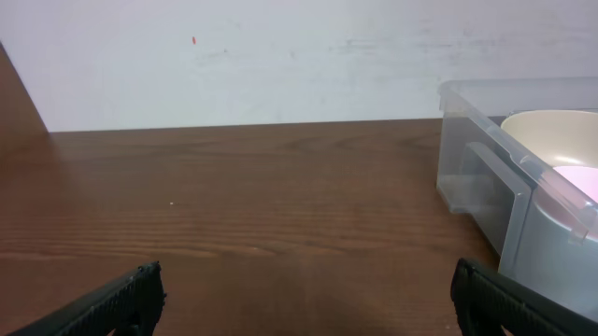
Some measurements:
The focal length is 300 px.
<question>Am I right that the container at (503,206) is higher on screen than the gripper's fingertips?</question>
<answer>Yes</answer>
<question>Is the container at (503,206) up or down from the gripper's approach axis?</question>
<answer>down</answer>
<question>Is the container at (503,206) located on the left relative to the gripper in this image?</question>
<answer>No</answer>
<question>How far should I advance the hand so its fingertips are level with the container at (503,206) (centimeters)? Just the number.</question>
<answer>16.6</answer>
